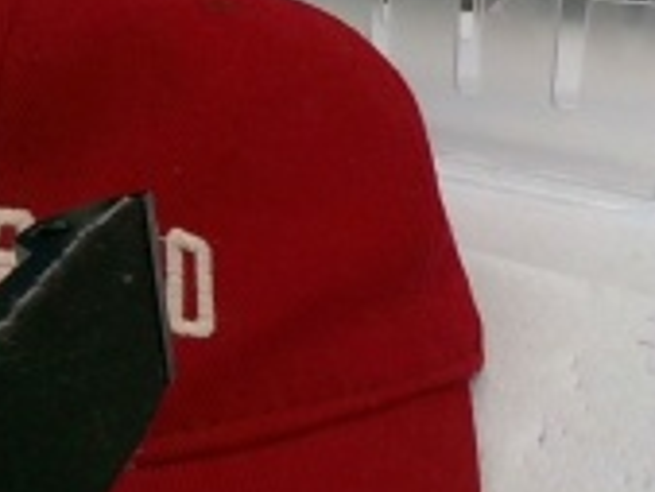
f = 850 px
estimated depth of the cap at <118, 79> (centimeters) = 18.6
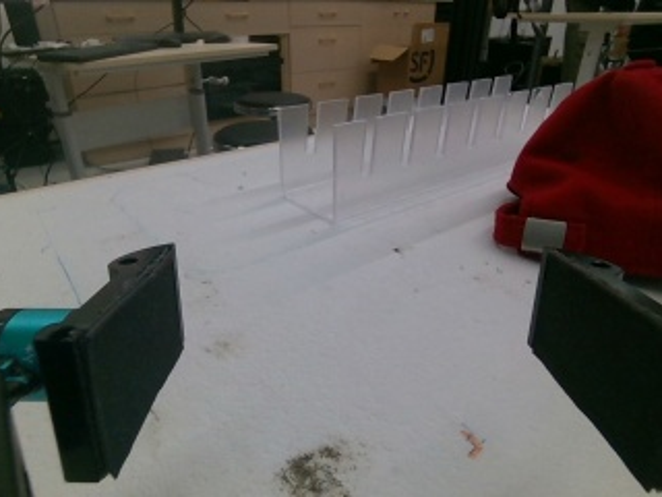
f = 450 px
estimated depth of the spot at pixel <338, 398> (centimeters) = 18.2
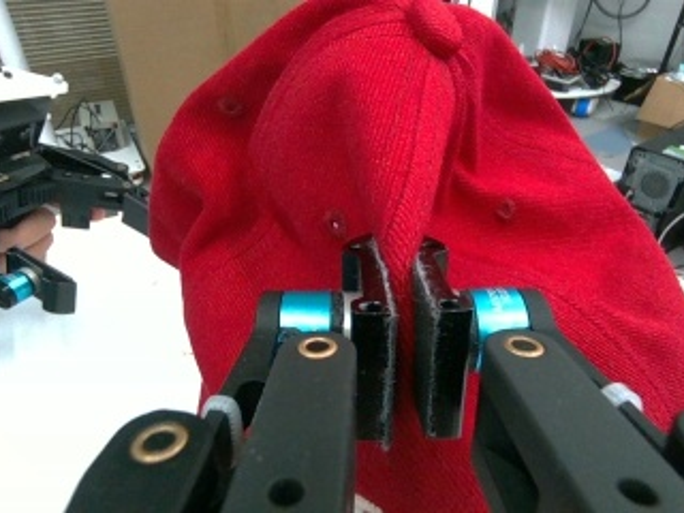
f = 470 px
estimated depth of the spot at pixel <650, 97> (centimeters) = 247.0
